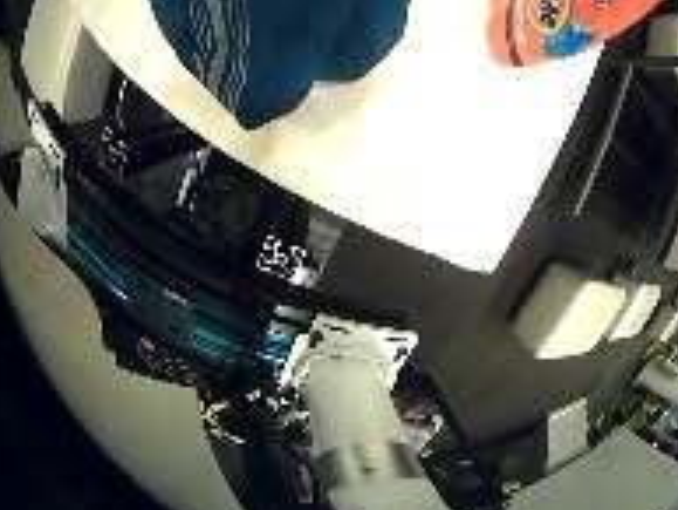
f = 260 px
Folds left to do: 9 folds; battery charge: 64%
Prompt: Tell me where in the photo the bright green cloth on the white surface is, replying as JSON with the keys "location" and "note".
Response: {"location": "top of the photo, left of centre", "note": "The cloth is dark blue, not bright green."}

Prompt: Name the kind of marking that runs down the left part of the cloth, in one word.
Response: Stripes

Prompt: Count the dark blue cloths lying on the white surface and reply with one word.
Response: One

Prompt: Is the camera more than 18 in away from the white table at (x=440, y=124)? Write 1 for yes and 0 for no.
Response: 0

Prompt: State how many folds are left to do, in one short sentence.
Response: There are 9 folds left to do.

